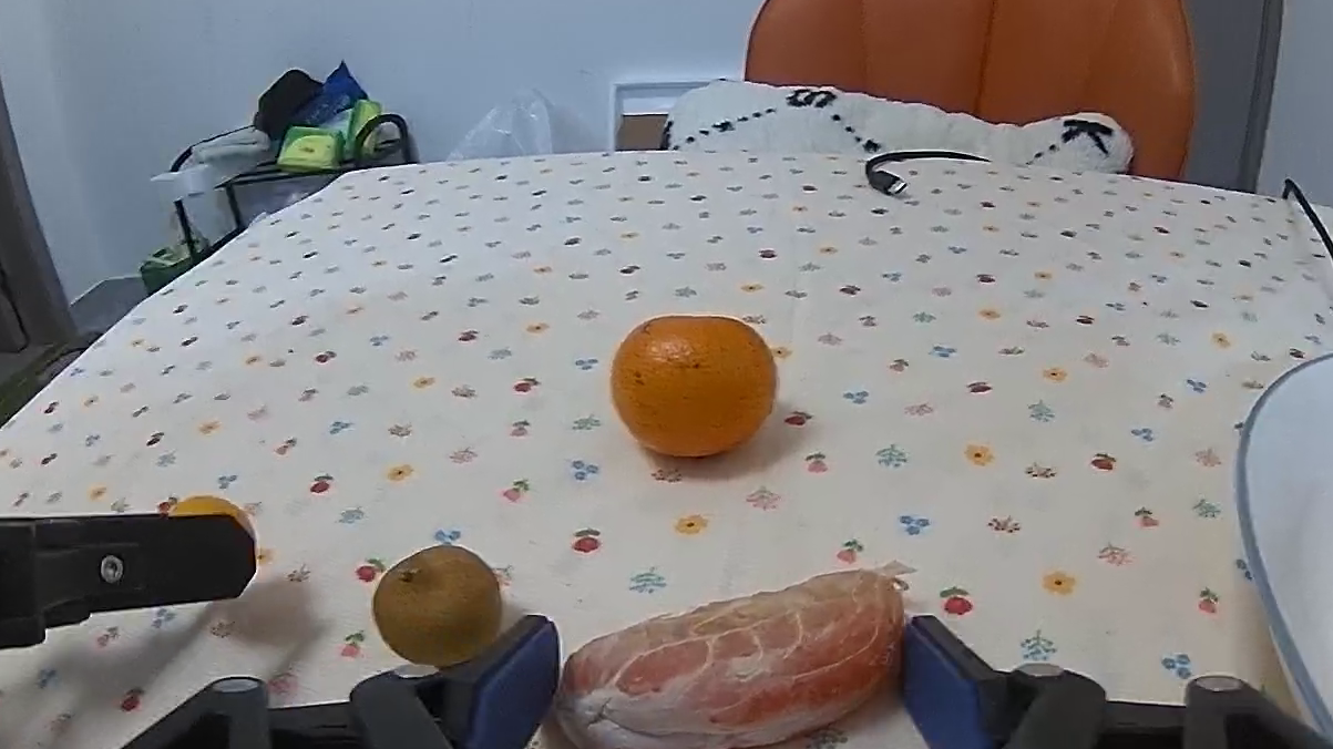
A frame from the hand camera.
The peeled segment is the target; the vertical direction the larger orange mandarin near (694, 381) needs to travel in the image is down.
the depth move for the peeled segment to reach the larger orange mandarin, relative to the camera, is farther
